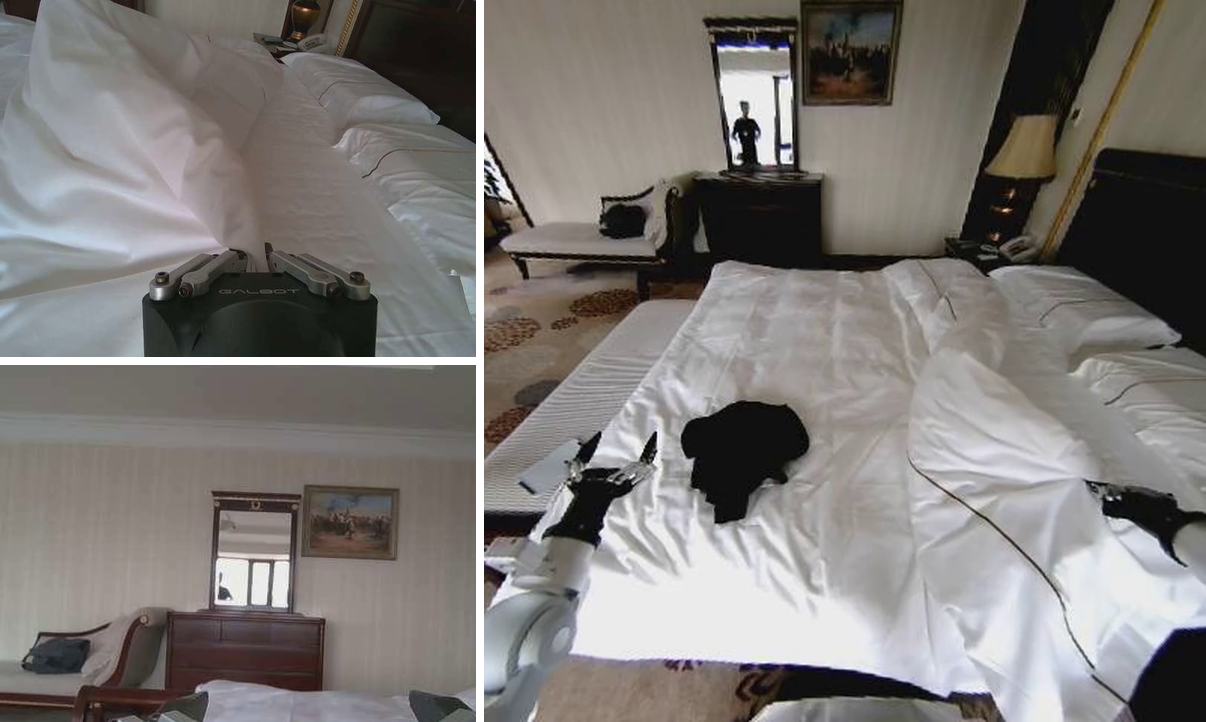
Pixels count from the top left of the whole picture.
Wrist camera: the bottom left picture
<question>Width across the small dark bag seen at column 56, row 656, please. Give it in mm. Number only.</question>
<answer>259</answer>
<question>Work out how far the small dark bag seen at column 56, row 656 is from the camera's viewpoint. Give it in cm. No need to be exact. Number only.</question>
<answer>313</answer>
